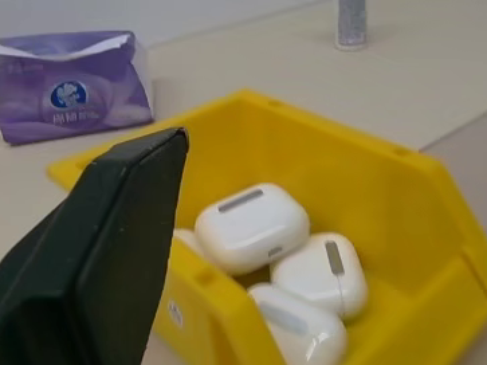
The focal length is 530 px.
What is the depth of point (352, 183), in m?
0.253
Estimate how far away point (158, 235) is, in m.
0.085
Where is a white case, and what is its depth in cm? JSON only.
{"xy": [247, 231], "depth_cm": 24.5}
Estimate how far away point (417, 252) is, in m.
0.234
